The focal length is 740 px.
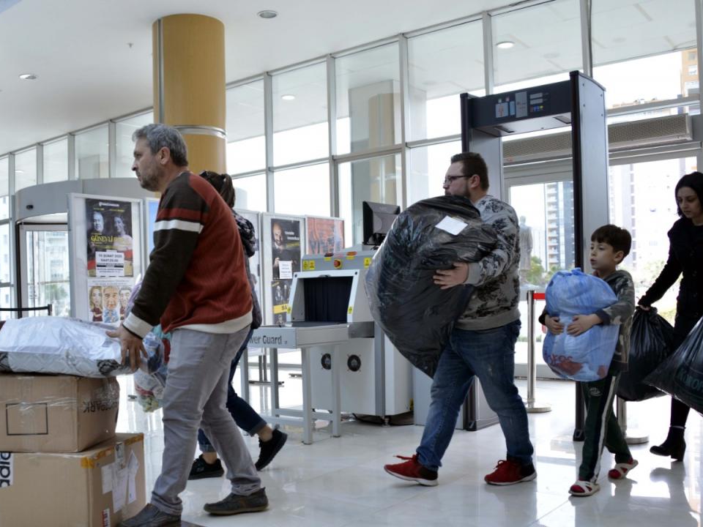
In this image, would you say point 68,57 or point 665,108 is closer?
point 665,108

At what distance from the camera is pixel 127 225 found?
5730mm

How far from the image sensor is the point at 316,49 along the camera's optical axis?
8.09 m

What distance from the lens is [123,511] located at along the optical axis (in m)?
2.48

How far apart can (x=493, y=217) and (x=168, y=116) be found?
4.38m

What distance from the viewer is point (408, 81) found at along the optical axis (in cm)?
783

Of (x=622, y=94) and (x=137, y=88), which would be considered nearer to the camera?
(x=622, y=94)

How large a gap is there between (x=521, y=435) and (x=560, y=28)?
4939mm

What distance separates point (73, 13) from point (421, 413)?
4.85 m

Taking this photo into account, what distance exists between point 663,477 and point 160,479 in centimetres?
208

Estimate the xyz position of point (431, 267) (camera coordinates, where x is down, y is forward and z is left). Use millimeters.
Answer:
(15, 2725, -294)

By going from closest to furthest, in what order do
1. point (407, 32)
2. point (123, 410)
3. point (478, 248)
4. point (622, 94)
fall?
1. point (478, 248)
2. point (123, 410)
3. point (622, 94)
4. point (407, 32)

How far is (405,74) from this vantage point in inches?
308

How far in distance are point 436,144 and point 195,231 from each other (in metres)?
5.59

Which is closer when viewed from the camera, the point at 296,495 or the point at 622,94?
the point at 296,495

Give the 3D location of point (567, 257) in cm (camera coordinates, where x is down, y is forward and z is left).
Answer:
(-6, 664, -193)

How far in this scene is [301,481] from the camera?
320 centimetres

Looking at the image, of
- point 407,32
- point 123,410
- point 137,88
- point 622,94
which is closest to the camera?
point 123,410

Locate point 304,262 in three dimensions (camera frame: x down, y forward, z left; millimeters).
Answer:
(-7, 4717, 297)

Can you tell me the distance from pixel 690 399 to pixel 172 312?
2103 millimetres

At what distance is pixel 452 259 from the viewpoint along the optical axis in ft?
8.84

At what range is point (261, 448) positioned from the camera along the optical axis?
10.8ft

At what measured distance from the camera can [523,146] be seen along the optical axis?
22.2 ft
